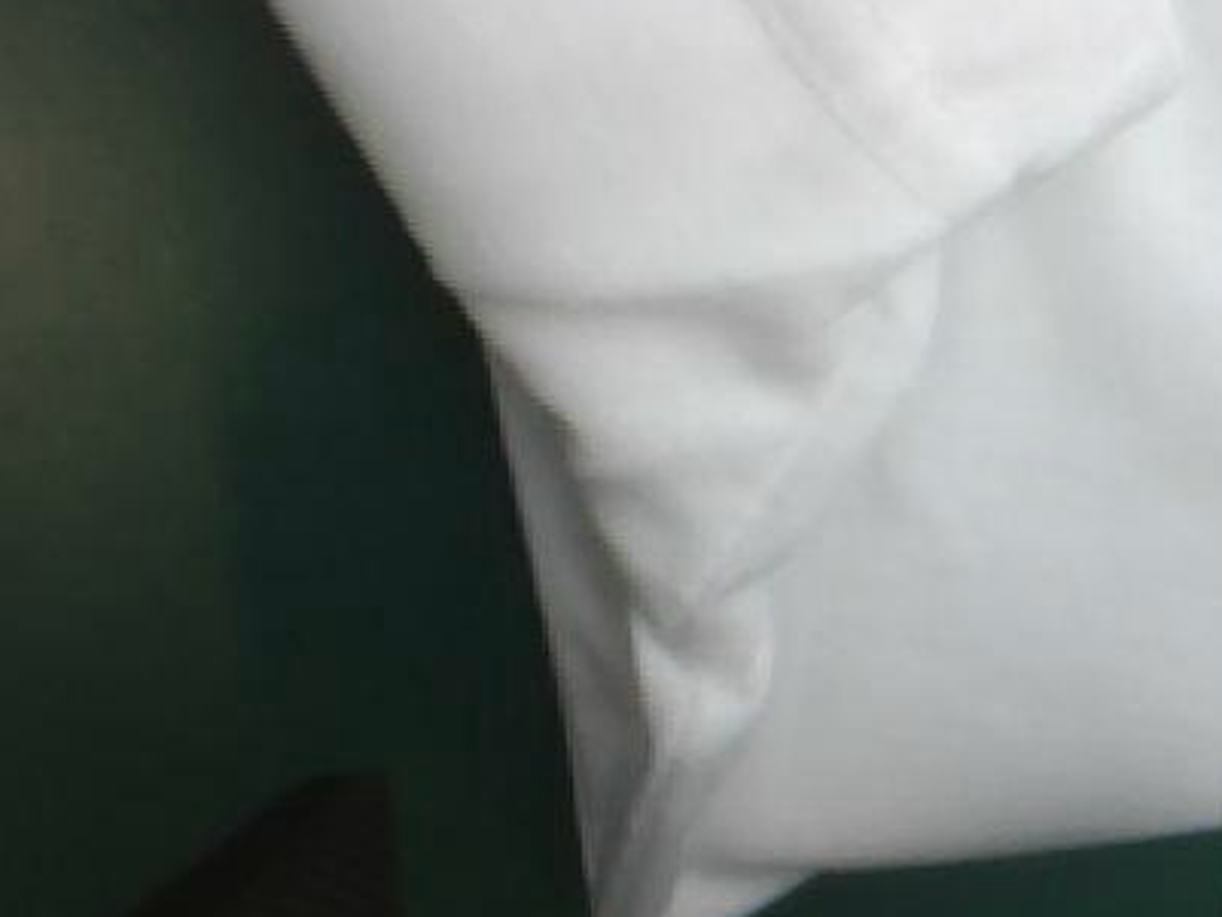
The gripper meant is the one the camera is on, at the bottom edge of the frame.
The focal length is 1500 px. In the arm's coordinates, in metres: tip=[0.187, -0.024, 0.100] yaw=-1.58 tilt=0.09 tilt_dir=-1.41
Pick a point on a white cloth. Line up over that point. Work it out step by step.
White cloth: pixel (988, 504)
Where the gripper would land: (805, 741)
Offset right in the image ≈ 0.018 m
Offset up in the image ≈ 0.022 m
Image right, in the arm's axes = (cos(yaw), sin(yaw)) = (cos(-1.58), sin(-1.58)) = (-0.009, -1.000)
Image up, in the arm's axes = (-sin(yaw), cos(yaw)) = (1.000, -0.009)
Move = offset right × image right + offset up × image up = 0.018 × (-0.009, -1.000) + 0.022 × (1.000, -0.009) = (0.022, -0.018) m
Target = tip + move = (0.187, -0.024) + (0.022, -0.018) = (0.209, -0.042) m
Length of the move = √(0.022² + (-0.018)²) = 0.028 m
Lined up before the move (within 0.02 m)? 0.028 ≥ 0.02, so no
